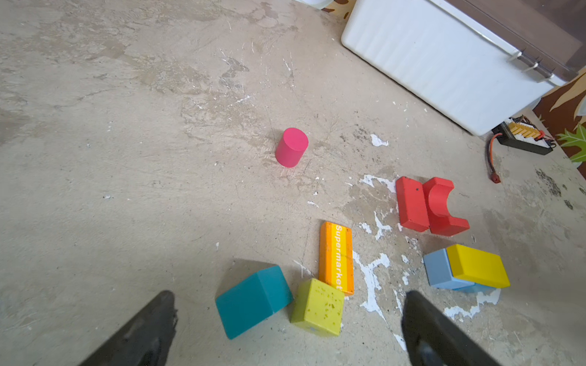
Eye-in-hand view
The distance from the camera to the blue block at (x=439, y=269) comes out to 26.6 centimeters.
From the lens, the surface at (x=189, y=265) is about 20.1 centimeters away.
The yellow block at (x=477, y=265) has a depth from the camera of 25.0 centimeters.
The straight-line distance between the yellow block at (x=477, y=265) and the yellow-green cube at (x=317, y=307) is 17.3 centimeters.
